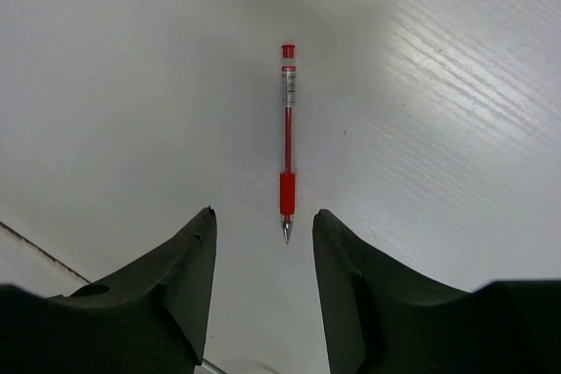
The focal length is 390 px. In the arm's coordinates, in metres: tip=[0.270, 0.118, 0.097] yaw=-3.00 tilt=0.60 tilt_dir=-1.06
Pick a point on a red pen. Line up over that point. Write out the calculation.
Red pen: at (289, 70)
Spot straight below the gripper: (307, 142)
Offset right in the image ≈ -0.011 m
Offset up in the image ≈ 0.048 m
Image right, in the arm's axes = (cos(yaw), sin(yaw)) = (cos(-3.00), sin(-3.00)) = (-0.990, -0.141)
Image up, in the arm's axes = (-sin(yaw), cos(yaw)) = (0.141, -0.990)
Move = offset right × image right + offset up × image up = -0.011 × (-0.990, -0.141) + 0.048 × (0.141, -0.990) = (0.018, -0.046) m
Target = tip + move = (0.270, 0.118) + (0.018, -0.046) = (0.288, 0.072) m
Length of the move = √(0.018² + (-0.046)²) = 0.049 m
Lined up already (within 0.02 m)? 0.049 ≥ 0.02, so no
